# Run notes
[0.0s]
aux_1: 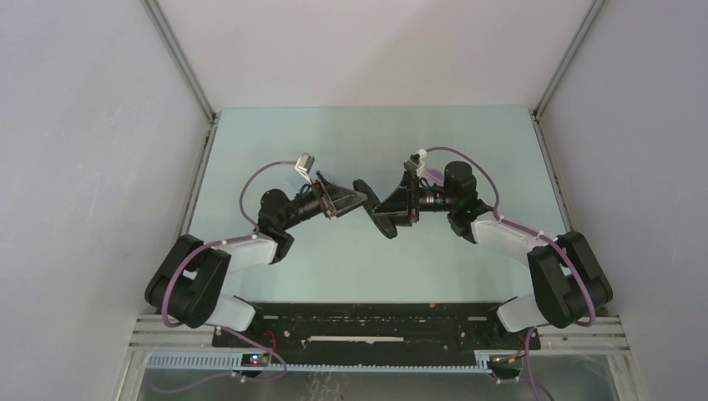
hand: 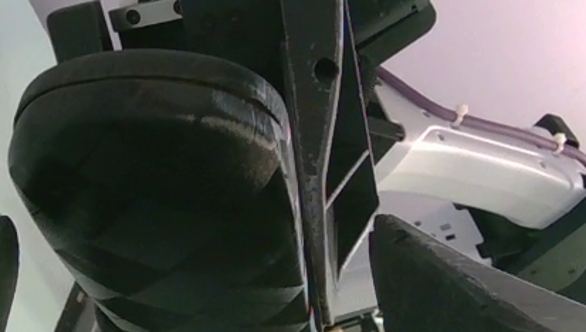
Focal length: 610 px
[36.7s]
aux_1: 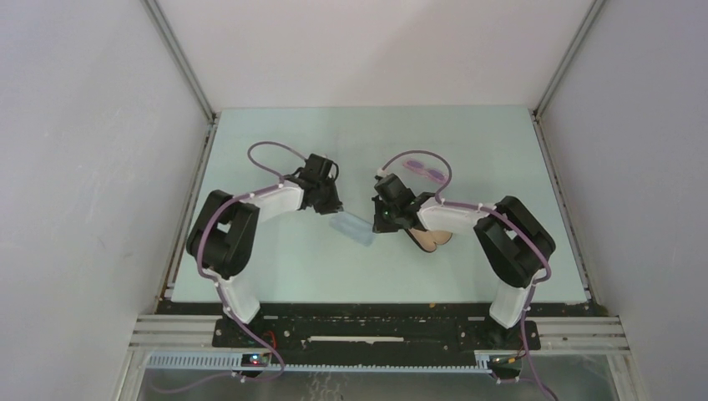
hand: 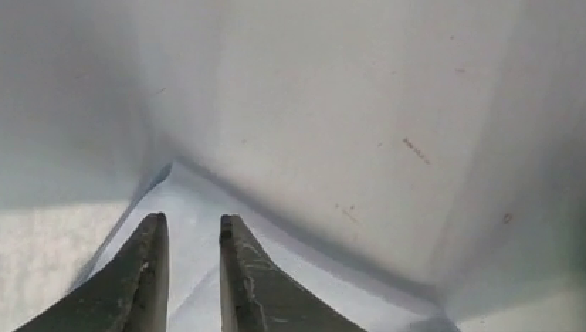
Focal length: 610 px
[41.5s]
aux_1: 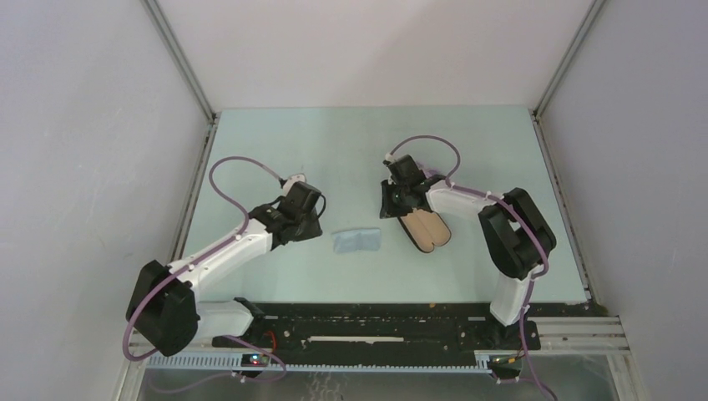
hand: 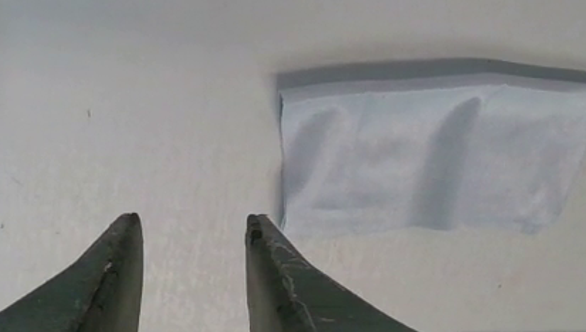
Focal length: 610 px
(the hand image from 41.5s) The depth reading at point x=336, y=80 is 233 millimetres.
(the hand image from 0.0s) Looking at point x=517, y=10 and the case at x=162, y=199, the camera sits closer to the case at x=162, y=199.
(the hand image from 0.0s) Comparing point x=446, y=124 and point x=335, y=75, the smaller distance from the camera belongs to point x=335, y=75.
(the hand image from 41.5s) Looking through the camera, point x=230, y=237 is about 238 millimetres away.
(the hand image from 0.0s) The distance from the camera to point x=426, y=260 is 119 millimetres.
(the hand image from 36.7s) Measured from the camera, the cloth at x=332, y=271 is 200 millimetres away.
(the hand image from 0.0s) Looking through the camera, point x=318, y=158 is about 197 millimetres away.
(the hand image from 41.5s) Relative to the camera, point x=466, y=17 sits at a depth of 243 millimetres.
